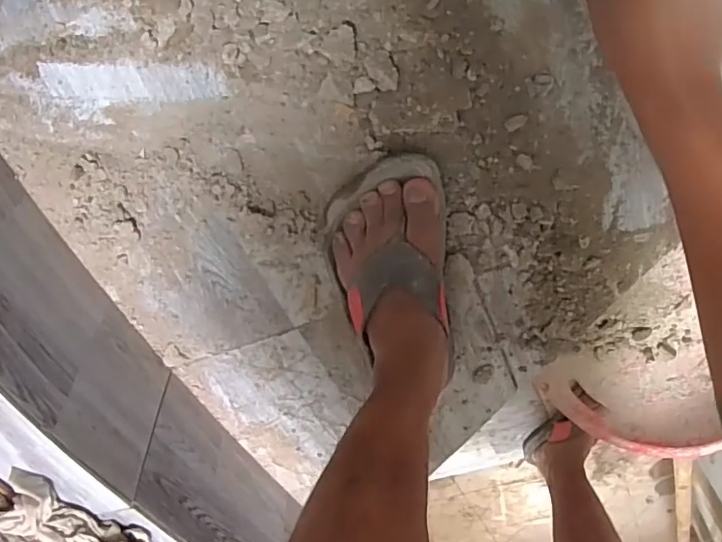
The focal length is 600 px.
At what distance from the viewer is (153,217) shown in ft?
1.892

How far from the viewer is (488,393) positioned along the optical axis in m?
0.692

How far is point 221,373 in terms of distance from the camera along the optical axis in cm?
70.8

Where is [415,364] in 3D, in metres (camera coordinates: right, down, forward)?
(0.047, 0.081, 0.514)

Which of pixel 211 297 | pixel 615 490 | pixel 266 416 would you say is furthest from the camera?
pixel 615 490

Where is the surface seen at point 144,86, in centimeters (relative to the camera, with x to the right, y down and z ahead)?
(-19.9, -16.8, 49.4)

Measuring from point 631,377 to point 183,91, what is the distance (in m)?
0.778

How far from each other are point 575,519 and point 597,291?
1.443ft

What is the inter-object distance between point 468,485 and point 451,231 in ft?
10.727

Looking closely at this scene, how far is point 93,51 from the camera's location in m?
0.472

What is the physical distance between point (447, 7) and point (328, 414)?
0.501 metres

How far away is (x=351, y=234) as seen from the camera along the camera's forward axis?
0.530 meters

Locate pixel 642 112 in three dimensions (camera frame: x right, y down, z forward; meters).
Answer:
(0.138, -0.086, 0.274)

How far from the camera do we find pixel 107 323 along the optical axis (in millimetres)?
630

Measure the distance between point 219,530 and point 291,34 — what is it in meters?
0.548

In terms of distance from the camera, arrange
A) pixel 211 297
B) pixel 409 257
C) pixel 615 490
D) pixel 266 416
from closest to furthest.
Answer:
pixel 409 257
pixel 211 297
pixel 266 416
pixel 615 490

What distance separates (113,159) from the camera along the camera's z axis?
53.7cm

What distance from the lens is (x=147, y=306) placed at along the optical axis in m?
0.651

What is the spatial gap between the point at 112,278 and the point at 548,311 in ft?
1.572

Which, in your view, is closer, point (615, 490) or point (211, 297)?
point (211, 297)

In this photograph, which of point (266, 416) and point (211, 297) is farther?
point (266, 416)

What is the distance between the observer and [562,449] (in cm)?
92.8
